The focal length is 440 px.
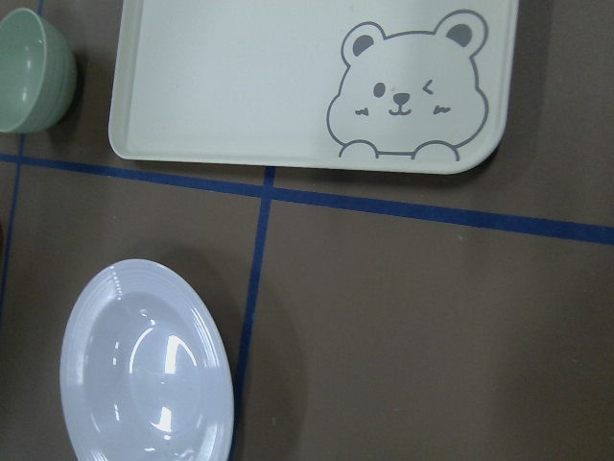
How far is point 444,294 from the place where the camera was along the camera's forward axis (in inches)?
11.46

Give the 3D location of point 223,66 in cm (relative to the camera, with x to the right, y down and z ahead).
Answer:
(-7.5, -14.4, 39.3)

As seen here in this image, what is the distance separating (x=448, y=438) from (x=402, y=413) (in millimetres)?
32

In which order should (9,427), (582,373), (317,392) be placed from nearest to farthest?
1. (582,373)
2. (317,392)
3. (9,427)

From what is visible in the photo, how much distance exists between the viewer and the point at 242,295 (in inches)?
14.61

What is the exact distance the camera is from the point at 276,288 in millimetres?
355

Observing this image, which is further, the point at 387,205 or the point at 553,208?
the point at 387,205

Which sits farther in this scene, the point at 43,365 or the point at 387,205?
the point at 43,365

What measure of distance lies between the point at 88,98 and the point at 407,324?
16.43 inches

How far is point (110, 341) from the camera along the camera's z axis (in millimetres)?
430

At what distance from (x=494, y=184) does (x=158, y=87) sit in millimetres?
322

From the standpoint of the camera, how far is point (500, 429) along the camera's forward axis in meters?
0.270

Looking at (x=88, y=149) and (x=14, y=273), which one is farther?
(x=14, y=273)

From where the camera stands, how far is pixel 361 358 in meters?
0.317

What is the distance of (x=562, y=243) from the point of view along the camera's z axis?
0.260 m

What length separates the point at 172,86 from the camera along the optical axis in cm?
42.1

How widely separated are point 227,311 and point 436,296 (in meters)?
0.177

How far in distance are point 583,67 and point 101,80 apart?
1.473ft

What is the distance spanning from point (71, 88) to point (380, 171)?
0.354 m

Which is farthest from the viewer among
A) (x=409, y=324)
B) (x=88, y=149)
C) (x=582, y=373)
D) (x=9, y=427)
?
(x=9, y=427)

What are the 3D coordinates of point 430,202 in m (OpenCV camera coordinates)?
(0.083, -0.018, 0.299)

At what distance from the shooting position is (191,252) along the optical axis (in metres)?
0.402

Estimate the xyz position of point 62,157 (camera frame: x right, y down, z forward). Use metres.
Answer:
(-0.279, -0.081, 0.504)
